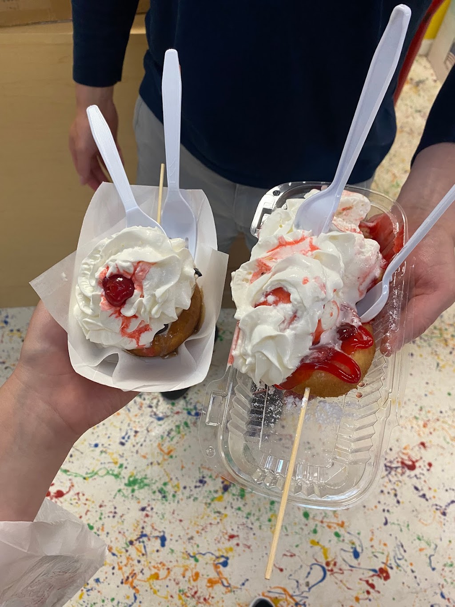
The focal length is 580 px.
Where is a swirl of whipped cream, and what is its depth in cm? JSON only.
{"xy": [300, 288], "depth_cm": 34.7}
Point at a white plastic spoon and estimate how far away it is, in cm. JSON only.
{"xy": [361, 122], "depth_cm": 33.6}
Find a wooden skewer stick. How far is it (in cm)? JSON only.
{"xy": [287, 486], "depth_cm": 33.4}
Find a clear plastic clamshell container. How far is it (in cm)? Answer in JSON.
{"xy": [327, 422], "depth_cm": 38.6}
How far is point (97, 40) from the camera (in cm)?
46.3
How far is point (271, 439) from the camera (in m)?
0.386
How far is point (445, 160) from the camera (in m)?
0.461
